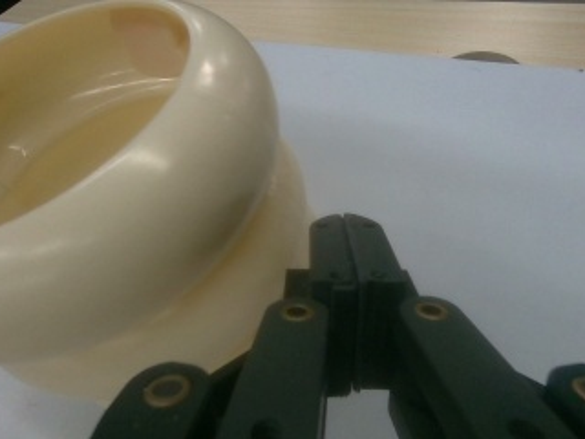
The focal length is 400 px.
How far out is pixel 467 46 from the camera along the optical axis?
0.843 ft

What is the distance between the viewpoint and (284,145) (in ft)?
0.68

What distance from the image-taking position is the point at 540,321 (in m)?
0.13

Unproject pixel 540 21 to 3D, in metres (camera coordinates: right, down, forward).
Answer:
(0.166, -0.133, 0.258)

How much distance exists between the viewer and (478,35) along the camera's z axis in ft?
0.86

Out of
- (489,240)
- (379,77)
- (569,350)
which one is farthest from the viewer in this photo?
(379,77)

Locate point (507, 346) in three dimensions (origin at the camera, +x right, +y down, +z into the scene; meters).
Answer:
(0.072, 0.043, 0.131)

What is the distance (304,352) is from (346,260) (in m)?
0.03

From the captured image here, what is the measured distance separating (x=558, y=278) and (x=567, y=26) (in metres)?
0.20

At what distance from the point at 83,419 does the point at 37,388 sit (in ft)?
0.11

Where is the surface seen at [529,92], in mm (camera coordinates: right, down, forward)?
(119, -64, 194)

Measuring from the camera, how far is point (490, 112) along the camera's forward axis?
192mm

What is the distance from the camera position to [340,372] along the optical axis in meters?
0.08

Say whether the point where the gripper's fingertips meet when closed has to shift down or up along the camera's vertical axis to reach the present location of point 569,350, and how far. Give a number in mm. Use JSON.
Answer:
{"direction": "down", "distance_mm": 36}

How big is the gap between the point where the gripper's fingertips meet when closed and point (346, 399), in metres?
0.06

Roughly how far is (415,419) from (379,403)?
0.233ft

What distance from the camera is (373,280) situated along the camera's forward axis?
0.247ft

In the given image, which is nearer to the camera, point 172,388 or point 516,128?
point 172,388

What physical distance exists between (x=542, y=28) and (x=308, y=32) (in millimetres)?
162

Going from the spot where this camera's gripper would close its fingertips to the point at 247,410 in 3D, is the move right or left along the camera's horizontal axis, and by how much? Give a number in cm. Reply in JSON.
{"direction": "left", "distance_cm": 1.8}

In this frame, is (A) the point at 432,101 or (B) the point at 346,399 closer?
(B) the point at 346,399

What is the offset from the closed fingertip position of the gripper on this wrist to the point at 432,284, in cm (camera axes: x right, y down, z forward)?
(4.1, 1.8, 3.8)

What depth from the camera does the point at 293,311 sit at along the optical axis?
0.07 m

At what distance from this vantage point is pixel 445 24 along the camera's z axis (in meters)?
0.28

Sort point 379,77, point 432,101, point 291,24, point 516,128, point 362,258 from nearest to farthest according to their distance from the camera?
1. point 362,258
2. point 516,128
3. point 432,101
4. point 379,77
5. point 291,24

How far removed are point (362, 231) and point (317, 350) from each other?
1.66 inches

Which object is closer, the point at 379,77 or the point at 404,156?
the point at 404,156
